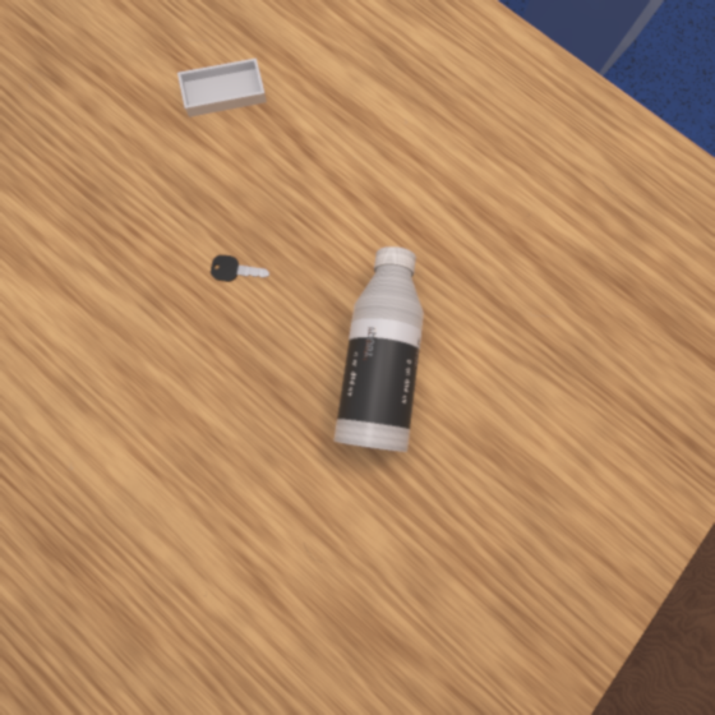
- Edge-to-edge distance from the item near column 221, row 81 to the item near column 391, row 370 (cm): 18 centimeters
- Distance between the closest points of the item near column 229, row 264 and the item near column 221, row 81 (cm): 13 centimeters
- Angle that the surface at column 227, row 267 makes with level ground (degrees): 0°
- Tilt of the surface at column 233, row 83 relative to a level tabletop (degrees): 0°
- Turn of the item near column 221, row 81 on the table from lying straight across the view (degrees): 14°
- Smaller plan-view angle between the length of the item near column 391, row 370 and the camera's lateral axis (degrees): 82°
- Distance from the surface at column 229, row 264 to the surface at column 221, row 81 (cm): 17 centimeters
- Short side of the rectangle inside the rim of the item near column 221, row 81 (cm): 3 centimeters
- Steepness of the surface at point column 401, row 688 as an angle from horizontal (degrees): 0°
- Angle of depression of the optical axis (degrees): 80°
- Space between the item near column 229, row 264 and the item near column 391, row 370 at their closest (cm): 8 centimeters
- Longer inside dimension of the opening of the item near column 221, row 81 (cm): 6 centimeters
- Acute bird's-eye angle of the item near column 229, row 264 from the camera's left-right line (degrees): 8°
